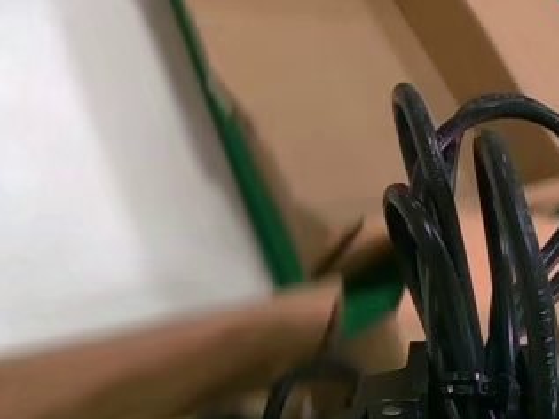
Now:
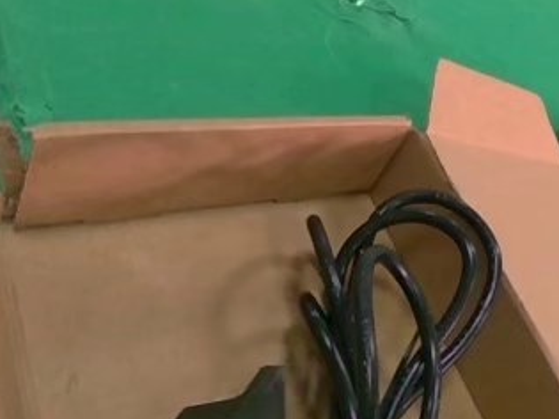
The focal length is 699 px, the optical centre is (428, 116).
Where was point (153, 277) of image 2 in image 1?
out of view
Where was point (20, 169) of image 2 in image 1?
out of view
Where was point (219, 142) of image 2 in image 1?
out of view
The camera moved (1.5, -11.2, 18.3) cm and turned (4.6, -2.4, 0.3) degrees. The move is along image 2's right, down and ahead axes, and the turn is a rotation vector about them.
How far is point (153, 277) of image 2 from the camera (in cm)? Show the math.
In image 1: out of view, so can't triangulate
Depth by eye ≈ 28.0 cm
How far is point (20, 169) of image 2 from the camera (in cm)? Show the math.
In image 1: out of view, so can't triangulate
Depth by eye ≈ 24.8 cm
